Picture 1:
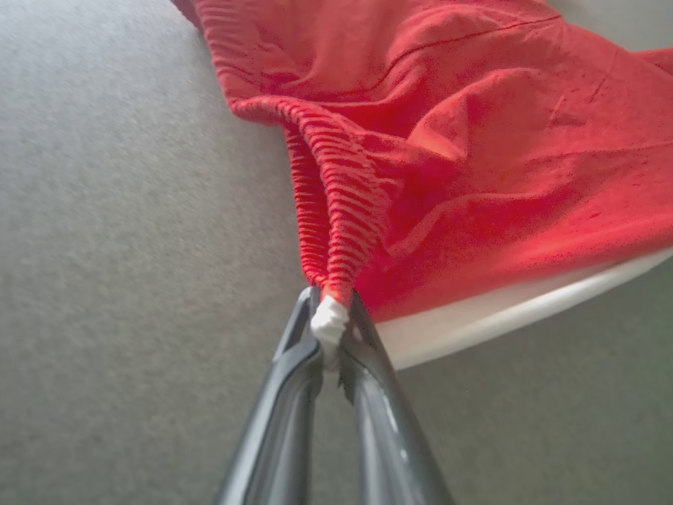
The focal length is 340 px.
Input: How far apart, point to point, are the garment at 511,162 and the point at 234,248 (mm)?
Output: The segment joining the garment at 511,162 and the point at 234,248 has a length of 142 millimetres.
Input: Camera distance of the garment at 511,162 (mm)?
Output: The garment at 511,162 appears at a camera distance of 175 millimetres.
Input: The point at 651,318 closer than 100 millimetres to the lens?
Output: no
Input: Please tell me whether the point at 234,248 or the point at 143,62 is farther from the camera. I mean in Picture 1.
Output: Of the pair the point at 234,248 and the point at 143,62, the one farther out is the point at 143,62.
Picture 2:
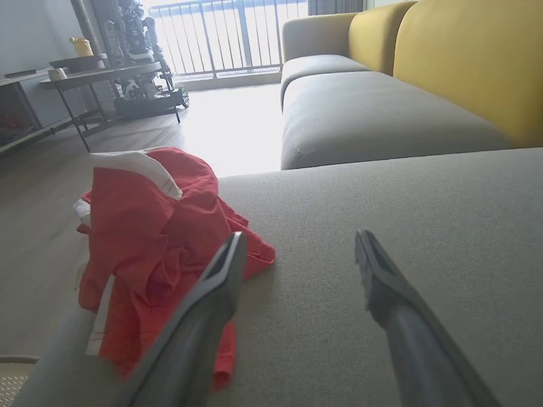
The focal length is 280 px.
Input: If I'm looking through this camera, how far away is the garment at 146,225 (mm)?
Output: The depth of the garment at 146,225 is 228 millimetres.
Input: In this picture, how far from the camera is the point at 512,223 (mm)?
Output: The range from the camera to the point at 512,223 is 277 millimetres.
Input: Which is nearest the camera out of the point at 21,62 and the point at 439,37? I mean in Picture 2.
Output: Of the point at 21,62 and the point at 439,37, the shallower in depth is the point at 439,37.
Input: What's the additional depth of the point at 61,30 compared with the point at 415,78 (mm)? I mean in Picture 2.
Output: The distance from the camera to the point at 61,30 minus the distance to the point at 415,78 comes out to 1555 millimetres.
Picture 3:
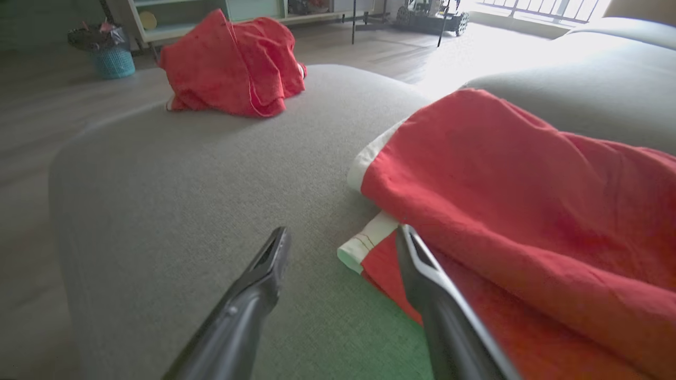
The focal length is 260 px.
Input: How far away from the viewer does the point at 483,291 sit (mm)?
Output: The point at 483,291 has a depth from the camera of 127 millimetres.
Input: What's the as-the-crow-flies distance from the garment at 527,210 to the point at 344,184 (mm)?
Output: Going straight from the garment at 527,210 to the point at 344,184 covers 127 millimetres.
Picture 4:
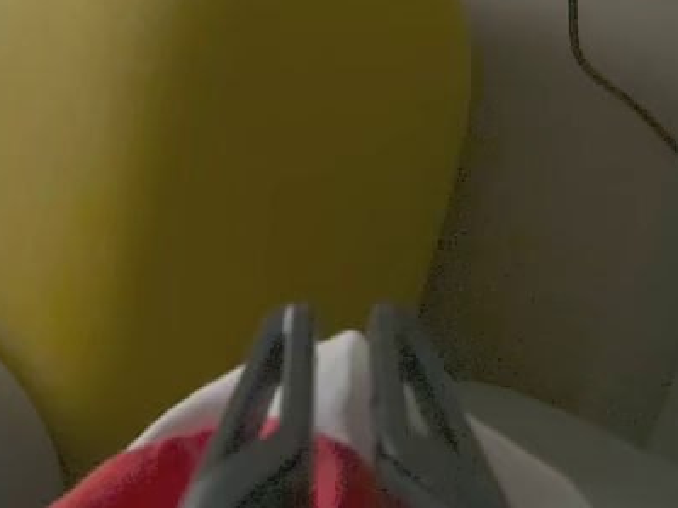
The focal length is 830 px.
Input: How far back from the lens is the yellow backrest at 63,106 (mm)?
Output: Along the camera's viewing axis, the yellow backrest at 63,106 is 550 millimetres out.
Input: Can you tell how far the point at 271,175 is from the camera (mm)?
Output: The distance between the lens and the point at 271,175 is 553 millimetres.
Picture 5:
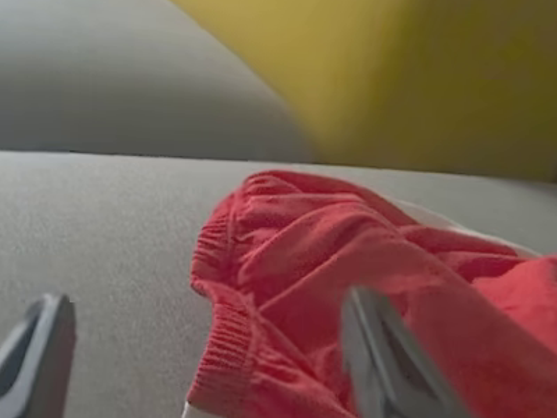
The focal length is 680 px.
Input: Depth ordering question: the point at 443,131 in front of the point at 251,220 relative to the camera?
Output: no
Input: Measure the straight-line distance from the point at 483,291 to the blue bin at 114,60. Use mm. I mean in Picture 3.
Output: As the crow flies, the point at 483,291 to the blue bin at 114,60 is 2037 millimetres.
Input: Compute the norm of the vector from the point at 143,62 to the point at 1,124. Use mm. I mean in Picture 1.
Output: The Euclidean distance from the point at 143,62 to the point at 1,124 measures 61 millimetres.
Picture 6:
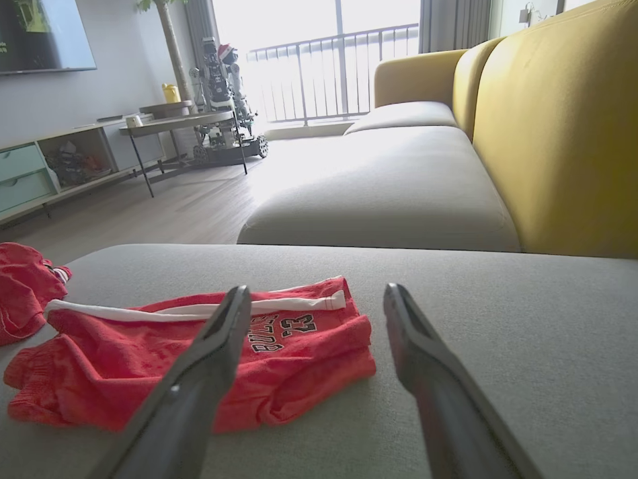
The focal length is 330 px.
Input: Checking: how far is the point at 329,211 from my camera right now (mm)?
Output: The point at 329,211 has a depth from the camera of 683 millimetres.
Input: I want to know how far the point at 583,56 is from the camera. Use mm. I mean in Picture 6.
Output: The range from the camera to the point at 583,56 is 465 millimetres.
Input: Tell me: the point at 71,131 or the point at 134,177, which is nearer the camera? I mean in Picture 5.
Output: Between the point at 71,131 and the point at 134,177, the one closer to the camera is the point at 134,177.
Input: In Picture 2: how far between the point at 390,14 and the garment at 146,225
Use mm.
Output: The vector from the point at 390,14 to the garment at 146,225 has a length of 1846 millimetres.
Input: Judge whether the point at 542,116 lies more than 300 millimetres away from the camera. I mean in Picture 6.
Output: yes
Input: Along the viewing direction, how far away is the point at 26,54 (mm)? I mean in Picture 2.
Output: The point at 26,54 lies at roughly 2395 millimetres from the camera.
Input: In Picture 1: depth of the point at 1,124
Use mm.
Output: The z-distance from the camera to the point at 1,124 is 122 millimetres.
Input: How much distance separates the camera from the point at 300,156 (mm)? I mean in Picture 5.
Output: The distance between the camera and the point at 300,156 comes out to 752 millimetres.
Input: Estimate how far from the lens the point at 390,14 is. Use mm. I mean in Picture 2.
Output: In camera coordinates, the point at 390,14 has a depth of 1511 millimetres.
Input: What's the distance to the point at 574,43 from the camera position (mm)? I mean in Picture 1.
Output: The distance between the lens and the point at 574,43 is 214 millimetres.
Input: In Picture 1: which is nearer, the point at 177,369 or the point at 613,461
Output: Out of the point at 177,369 and the point at 613,461, closest to the camera is the point at 177,369.
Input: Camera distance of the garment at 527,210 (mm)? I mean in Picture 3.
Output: Looking through the camera, the garment at 527,210 is about 166 millimetres away.
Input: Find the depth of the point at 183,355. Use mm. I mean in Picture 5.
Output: The distance between the lens and the point at 183,355 is 279 millimetres.
